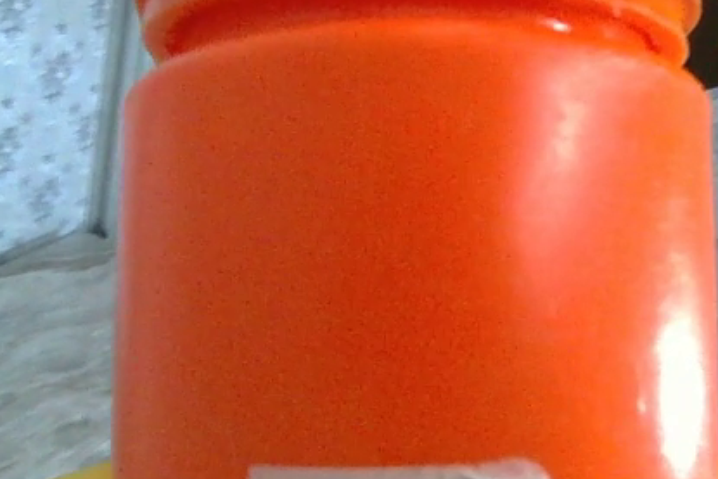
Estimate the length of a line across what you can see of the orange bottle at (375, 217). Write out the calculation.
True span ≈ 4.8 cm
Edges: (123, 217), (711, 217)
Apparent span = 711 - 123 = 588 px
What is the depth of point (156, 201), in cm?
5.2
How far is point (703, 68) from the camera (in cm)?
11.9
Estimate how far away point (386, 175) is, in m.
0.047
